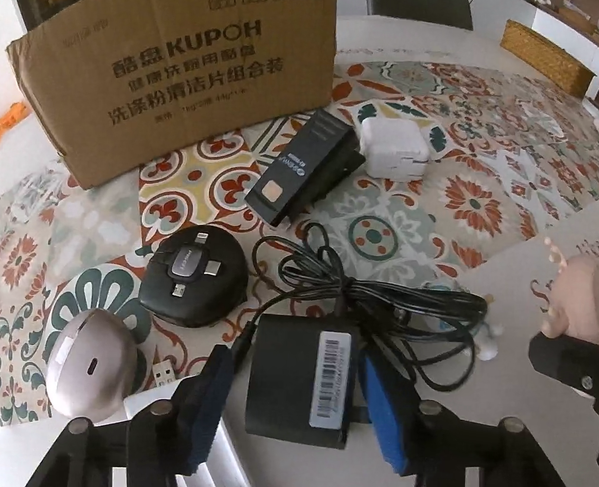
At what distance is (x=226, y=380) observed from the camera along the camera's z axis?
3.82 inches

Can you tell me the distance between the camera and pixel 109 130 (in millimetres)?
174

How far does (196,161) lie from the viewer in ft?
0.710

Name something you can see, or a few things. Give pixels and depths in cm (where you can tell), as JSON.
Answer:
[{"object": "black power adapter", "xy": [284, 383], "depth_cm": 10.2}, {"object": "open cardboard box", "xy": [183, 64], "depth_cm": 16.5}, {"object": "white battery holder", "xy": [226, 480], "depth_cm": 9.6}, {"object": "round black cable hub", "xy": [195, 282]}, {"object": "woven basket", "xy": [545, 64]}, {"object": "silver egg-shaped case", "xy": [89, 373], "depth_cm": 10.1}]

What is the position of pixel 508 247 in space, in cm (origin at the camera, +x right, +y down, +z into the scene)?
(14.6, -0.2, 17.0)

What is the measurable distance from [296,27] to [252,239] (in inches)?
6.22

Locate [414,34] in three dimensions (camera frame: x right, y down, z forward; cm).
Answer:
(22.4, -41.7, 44.5)

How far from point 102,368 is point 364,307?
0.407ft

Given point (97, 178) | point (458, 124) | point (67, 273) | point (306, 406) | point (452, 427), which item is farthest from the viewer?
point (458, 124)

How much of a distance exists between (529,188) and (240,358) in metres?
0.268

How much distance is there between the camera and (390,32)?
1.432 feet

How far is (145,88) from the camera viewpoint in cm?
16.4

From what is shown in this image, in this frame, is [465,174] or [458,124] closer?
[465,174]

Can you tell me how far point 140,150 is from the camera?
0.203 meters

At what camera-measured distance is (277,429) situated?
95 mm

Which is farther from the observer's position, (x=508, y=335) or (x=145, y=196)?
(x=145, y=196)

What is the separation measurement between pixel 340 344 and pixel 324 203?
0.338 feet

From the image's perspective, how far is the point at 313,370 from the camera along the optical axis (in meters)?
0.103
